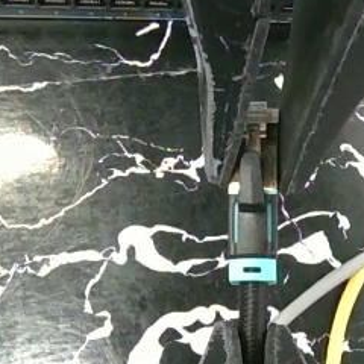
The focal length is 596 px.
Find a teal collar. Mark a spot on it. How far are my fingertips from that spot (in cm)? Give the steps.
Where the fingertips would meet: pixel (255, 339), depth ≈ 14.9 cm
Teal collar: pixel (252, 266), depth ≈ 13.6 cm
Forward = object depth - fingertip depth = 13.6 - 14.9 = -1.3 cm
Right of the fingertips ≈ 0.0 cm
Down from the fingertips ≈ -1.8 cm
Distance = √(forward² + right² + down²) = √((-1.3)² + 0.0² + (-1.8)²) = 2.2 cm
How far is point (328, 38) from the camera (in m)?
0.106
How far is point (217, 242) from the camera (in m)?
0.259
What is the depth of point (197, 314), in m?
0.252
